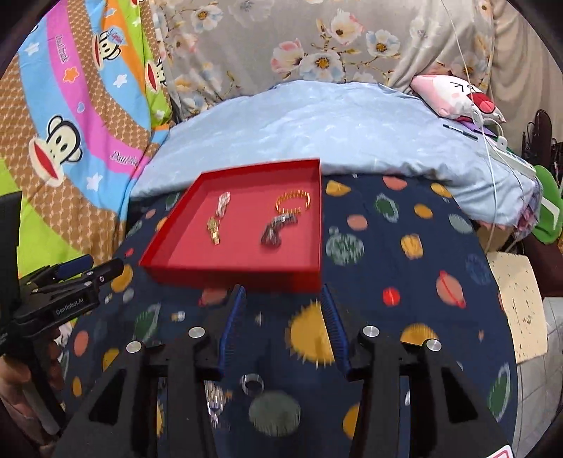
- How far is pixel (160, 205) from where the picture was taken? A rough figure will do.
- about 45 cm
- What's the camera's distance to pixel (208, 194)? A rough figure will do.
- about 43 cm
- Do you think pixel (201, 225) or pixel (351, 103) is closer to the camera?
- pixel (201, 225)
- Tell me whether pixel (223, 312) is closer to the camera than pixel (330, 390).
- yes
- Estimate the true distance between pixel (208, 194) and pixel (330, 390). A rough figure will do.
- about 41 cm
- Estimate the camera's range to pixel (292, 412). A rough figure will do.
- about 15 cm
